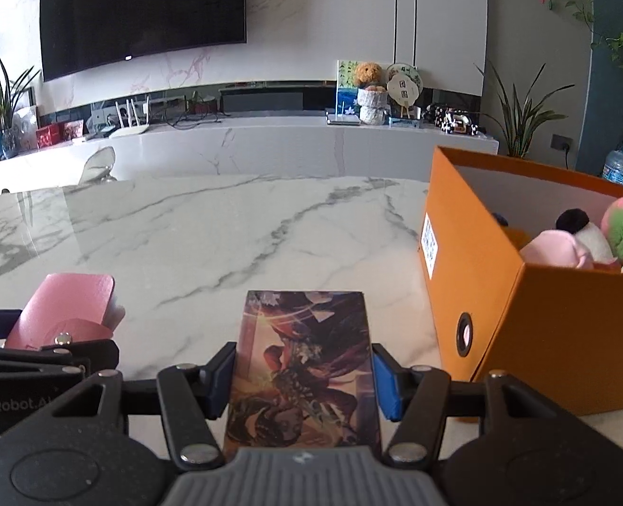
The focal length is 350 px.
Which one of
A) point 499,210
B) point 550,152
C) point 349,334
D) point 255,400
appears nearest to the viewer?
point 255,400

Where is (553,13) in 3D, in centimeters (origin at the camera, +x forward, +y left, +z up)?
(128.1, -135.0, 135.2)

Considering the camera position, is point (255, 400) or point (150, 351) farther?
point (150, 351)

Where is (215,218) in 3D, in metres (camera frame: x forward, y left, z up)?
(0.428, 0.118, 0.043)

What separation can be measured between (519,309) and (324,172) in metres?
1.476

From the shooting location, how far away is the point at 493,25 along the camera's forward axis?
1393 millimetres

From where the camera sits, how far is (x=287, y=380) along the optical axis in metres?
0.118

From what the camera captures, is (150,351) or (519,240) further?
(519,240)

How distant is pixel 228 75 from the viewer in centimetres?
156.8

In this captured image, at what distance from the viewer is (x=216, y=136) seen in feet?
4.854

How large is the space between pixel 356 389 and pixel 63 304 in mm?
157

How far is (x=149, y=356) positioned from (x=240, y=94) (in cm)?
167.4

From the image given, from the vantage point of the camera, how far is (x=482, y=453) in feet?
0.163

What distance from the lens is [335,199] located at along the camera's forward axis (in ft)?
1.586

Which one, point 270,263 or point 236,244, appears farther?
point 236,244

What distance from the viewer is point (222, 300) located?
0.962 ft

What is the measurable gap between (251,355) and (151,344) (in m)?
0.158

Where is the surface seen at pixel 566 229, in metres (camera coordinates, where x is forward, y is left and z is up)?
(0.252, -0.223, 0.023)

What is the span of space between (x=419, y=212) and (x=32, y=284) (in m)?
0.483

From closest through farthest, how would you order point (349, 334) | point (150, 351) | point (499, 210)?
point (349, 334) < point (150, 351) < point (499, 210)

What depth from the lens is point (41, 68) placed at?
1436 mm

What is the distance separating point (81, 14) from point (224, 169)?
47.50 inches

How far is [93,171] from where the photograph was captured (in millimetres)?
1310
